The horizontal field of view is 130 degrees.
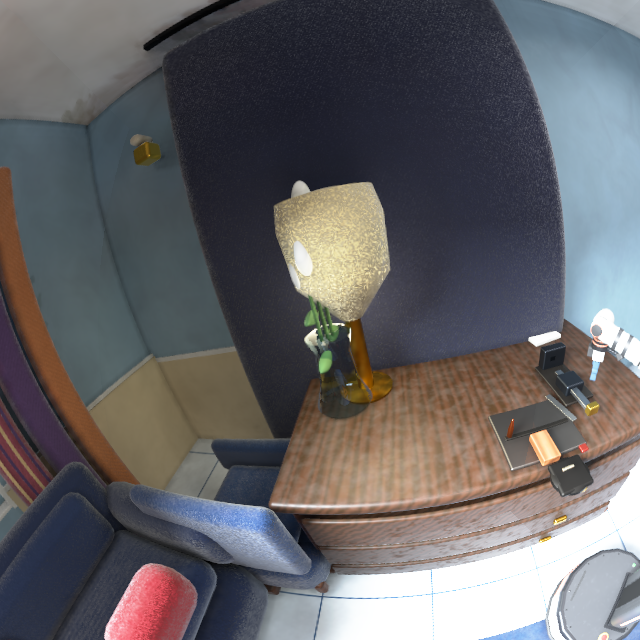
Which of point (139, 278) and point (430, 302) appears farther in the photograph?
point (139, 278)

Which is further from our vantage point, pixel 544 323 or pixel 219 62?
pixel 544 323

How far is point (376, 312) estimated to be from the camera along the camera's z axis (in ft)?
4.45

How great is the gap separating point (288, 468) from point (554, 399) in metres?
1.09

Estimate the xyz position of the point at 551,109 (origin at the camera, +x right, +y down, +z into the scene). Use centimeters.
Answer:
(148.4, -134.9, 100.3)

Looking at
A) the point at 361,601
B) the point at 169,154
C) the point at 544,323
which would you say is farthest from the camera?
the point at 169,154

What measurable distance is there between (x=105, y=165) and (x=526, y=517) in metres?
3.36

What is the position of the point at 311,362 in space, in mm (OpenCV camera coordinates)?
(-46, 230, 1516)

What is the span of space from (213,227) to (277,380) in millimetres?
917

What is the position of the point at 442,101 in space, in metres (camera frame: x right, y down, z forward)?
(0.553, -0.987, 0.923)

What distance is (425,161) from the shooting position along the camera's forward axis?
1054 mm

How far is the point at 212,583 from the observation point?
709 mm

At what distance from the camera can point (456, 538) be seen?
0.77m

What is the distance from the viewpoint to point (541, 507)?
2.167 ft

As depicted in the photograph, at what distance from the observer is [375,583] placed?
0.97 m

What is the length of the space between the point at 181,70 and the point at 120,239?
4.516 ft

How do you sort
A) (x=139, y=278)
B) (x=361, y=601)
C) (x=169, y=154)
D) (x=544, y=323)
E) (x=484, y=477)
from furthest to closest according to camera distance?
(x=139, y=278) → (x=169, y=154) → (x=544, y=323) → (x=361, y=601) → (x=484, y=477)

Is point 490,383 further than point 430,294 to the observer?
No

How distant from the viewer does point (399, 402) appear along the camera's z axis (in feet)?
3.86

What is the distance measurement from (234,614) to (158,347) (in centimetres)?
202.8

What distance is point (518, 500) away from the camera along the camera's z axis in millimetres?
649

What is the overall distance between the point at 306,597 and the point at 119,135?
10.763 ft

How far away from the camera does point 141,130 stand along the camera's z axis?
4.772 ft
